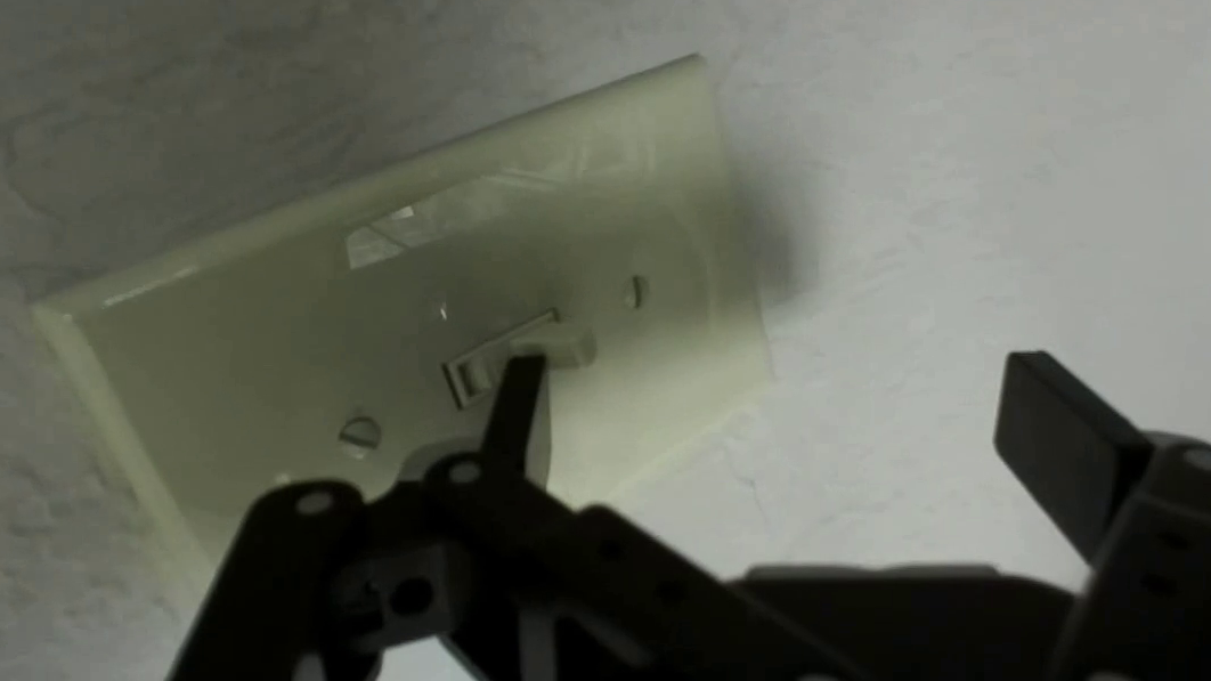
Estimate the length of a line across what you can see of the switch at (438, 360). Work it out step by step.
Physical size ≈ 12.5 cm
Endpoints: (128, 479), (744, 244)
Size in the image = √((744 - 128)² + (479 - 244)²) = 659 px
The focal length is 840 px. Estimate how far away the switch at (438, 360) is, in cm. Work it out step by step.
Depth = focal length × physical size / size in the image = 840 × 12.5 / 659 = 15.9 cm
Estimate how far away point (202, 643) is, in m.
0.083
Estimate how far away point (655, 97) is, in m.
0.170
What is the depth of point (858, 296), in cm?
21.6
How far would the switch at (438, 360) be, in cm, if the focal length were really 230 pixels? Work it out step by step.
Depth = focal length × physical size / size in the image = 230 × 12.5 / 659 = 4.4 cm
